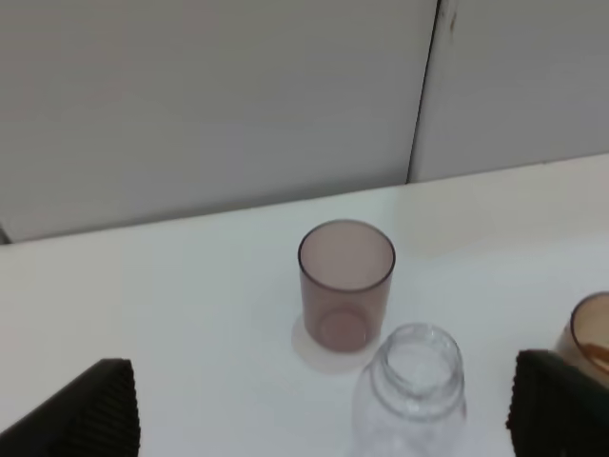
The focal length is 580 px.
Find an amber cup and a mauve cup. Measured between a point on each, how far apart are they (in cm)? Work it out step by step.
Amber cup: pixel (588, 327), depth ≈ 37.6 cm
Mauve cup: pixel (345, 256), depth ≈ 43.6 cm
Offset in the image plane ≈ 15.7 cm
Depth offset = 43.6 - 37.6 = 6.0 cm
Straight-line distance = √(offset in the image plane² + depth offset²) = √(15.7² + 6.0²) = 16.8 cm
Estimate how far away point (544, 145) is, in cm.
60.1
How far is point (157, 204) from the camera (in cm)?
56.1
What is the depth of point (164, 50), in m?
0.457
